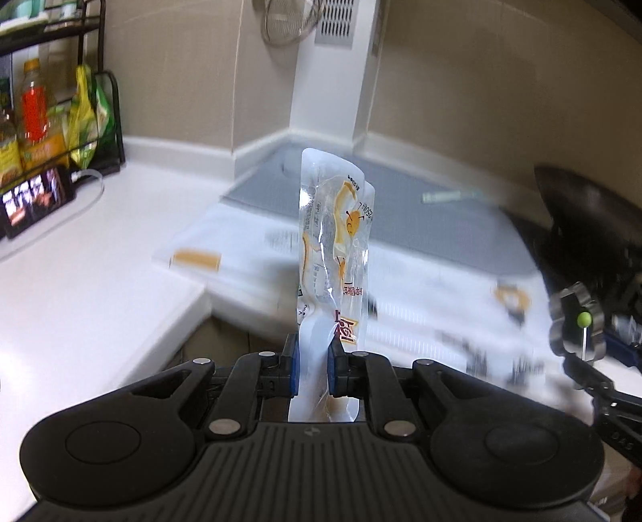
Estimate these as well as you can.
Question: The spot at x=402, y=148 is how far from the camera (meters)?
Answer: about 0.696 m

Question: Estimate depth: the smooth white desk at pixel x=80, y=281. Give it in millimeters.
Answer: about 281 mm

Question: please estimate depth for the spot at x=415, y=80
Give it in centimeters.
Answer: about 59.1 cm

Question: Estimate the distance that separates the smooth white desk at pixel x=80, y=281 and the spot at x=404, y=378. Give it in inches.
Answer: about 14.6 in

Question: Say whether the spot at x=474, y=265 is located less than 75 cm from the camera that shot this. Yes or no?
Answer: yes

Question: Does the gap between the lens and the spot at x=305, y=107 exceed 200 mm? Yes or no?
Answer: yes

